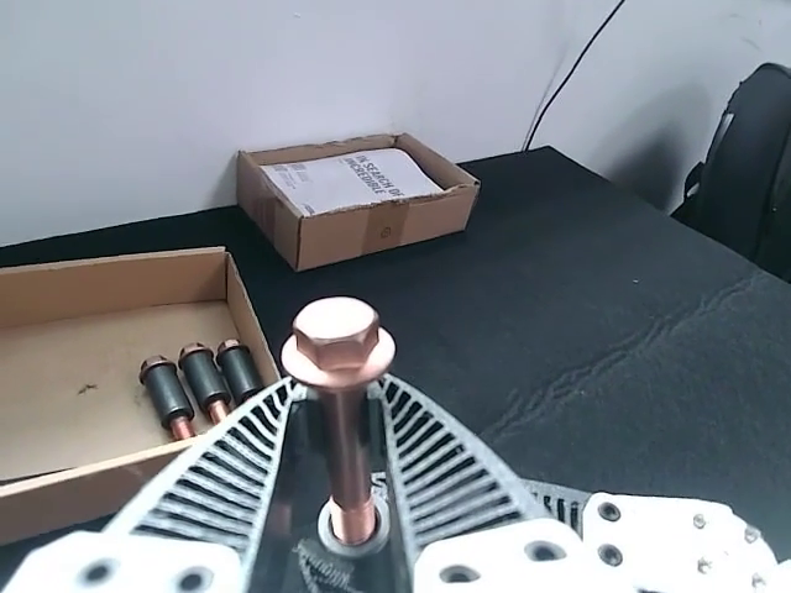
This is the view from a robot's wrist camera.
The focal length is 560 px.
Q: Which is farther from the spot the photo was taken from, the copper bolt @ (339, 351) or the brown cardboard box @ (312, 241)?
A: The brown cardboard box.
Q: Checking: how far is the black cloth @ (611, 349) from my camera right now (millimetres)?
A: About 454 mm.
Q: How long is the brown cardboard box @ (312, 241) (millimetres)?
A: About 204 mm.
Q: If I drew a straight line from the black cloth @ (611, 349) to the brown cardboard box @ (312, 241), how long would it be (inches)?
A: About 10.0 in.
